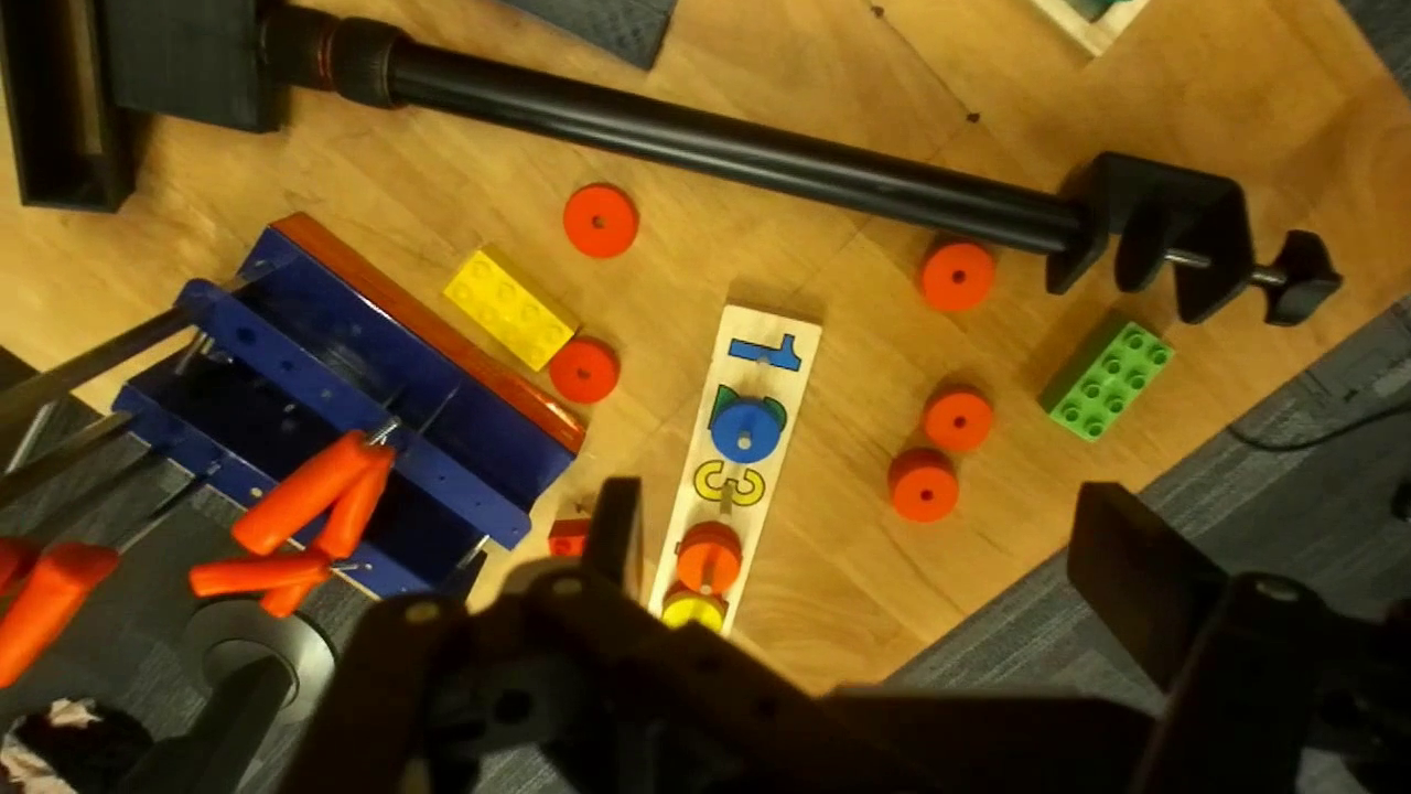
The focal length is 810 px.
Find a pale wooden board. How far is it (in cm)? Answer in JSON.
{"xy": [762, 382], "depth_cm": 43.9}
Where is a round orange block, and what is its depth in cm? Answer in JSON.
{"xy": [923, 481], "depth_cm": 45.0}
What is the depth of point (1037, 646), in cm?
161.0
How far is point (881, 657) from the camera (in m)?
0.526
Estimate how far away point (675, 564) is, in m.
0.488
